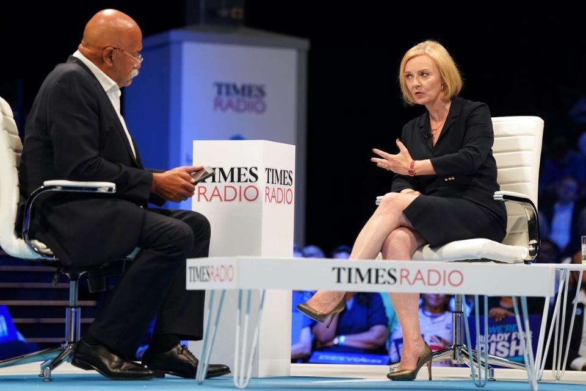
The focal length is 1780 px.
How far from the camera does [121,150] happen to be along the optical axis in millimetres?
6578

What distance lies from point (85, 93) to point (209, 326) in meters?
1.27

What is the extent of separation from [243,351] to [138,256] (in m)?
1.07

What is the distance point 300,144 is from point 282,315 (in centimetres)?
958

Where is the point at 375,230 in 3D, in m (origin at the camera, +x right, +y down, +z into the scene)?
(0.32, 0.14, 7.00)

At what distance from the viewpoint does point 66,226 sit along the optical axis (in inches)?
246

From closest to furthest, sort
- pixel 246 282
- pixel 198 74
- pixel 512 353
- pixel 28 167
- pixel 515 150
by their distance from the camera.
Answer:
pixel 246 282
pixel 28 167
pixel 515 150
pixel 512 353
pixel 198 74

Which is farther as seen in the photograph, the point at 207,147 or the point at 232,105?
the point at 232,105

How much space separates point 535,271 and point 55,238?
1.81 m

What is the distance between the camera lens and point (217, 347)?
695 cm

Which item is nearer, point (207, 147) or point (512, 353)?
point (207, 147)

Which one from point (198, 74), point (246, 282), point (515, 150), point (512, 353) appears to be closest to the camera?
point (246, 282)

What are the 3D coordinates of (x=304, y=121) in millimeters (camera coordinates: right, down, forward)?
(106, -698, 16703)

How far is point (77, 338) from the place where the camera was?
659 centimetres

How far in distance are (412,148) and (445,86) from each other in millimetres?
314

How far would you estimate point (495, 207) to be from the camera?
7598 mm

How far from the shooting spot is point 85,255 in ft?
20.4

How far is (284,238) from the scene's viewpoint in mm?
7176

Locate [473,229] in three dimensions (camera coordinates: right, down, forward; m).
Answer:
(0.75, 0.14, 7.41)

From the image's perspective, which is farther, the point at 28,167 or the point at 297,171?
the point at 297,171

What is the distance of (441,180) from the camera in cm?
768

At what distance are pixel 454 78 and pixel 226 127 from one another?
8.18 metres

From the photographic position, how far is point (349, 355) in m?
11.2
